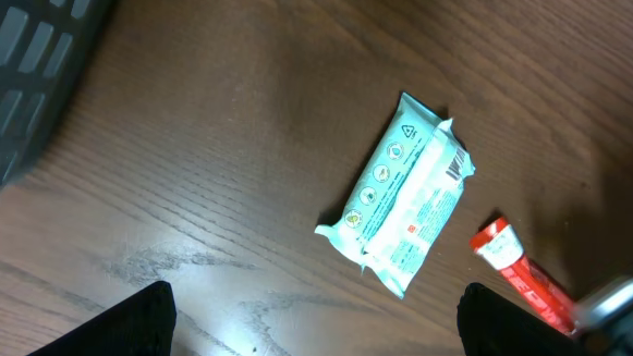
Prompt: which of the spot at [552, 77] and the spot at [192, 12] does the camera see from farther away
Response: The spot at [552, 77].

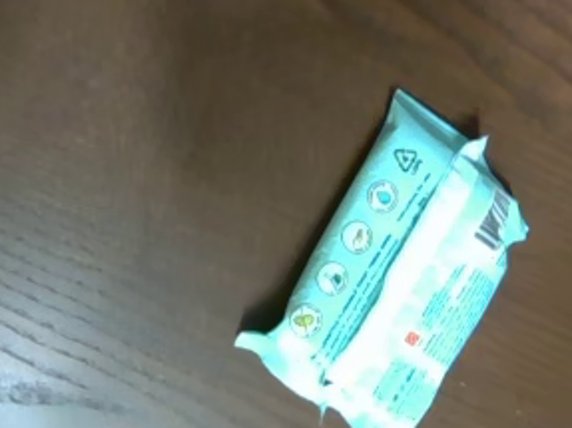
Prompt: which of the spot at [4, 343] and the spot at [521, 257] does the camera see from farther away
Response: The spot at [521, 257].

